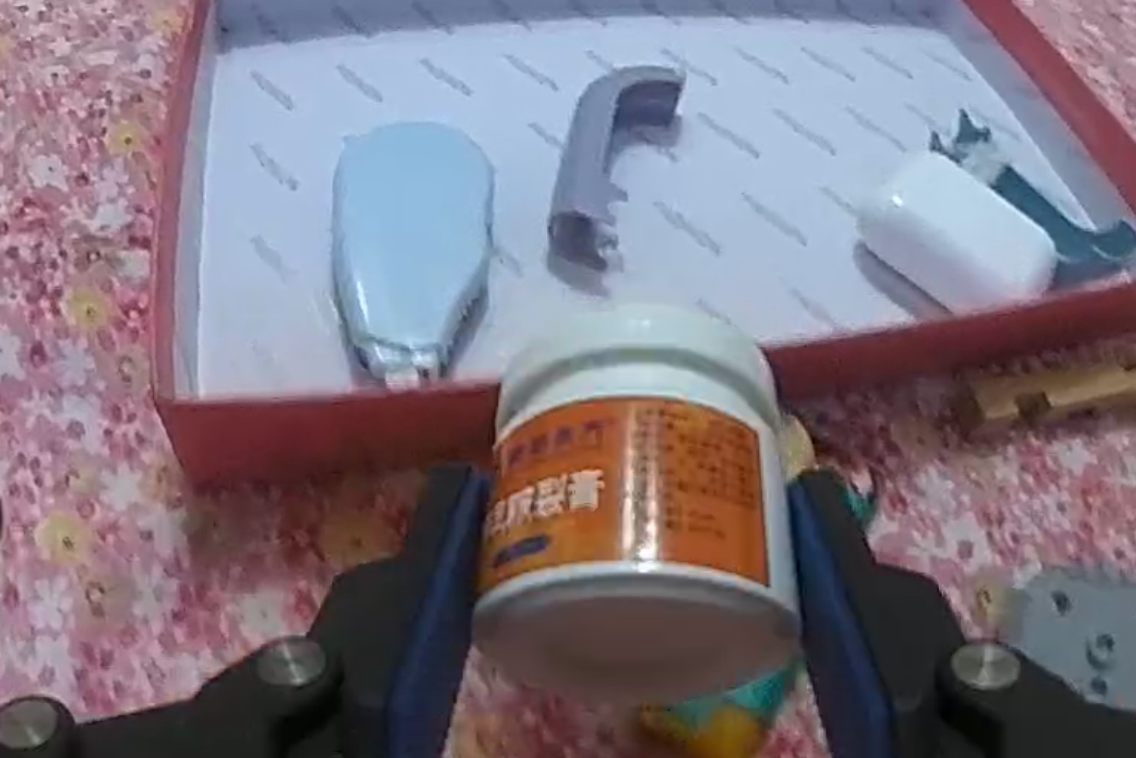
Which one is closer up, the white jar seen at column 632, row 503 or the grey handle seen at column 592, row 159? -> white jar
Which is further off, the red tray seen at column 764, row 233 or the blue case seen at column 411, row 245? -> red tray
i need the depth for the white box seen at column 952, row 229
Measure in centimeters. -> 23.4
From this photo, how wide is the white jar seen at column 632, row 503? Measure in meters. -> 0.036
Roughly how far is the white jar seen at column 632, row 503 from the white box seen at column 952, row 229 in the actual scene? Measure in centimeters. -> 16.4
